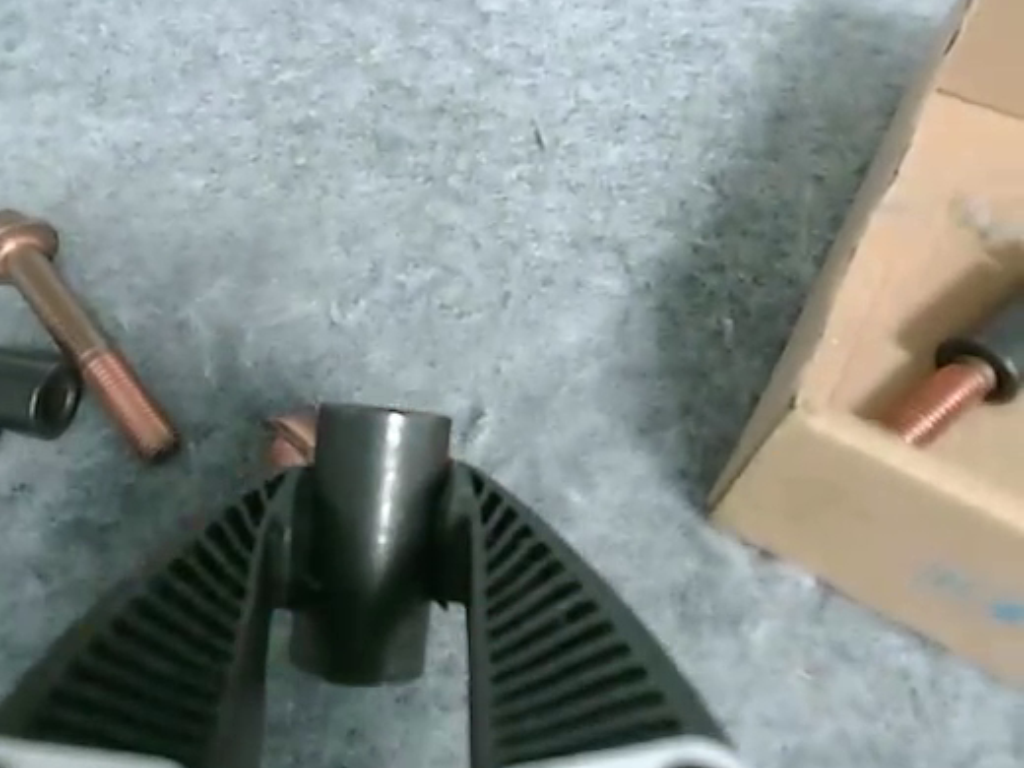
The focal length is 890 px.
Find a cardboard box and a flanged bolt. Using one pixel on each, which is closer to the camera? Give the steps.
Cardboard box: at (912, 530), depth ~ 14.1 cm
Flanged bolt: at (977, 365), depth ~ 18.2 cm
Comparison: 14.1 < 18.2
Closer: cardboard box
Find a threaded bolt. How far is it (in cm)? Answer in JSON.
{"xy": [14, 245], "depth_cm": 21.0}
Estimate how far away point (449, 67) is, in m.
0.252
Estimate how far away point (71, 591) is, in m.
0.177
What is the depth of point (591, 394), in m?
0.196
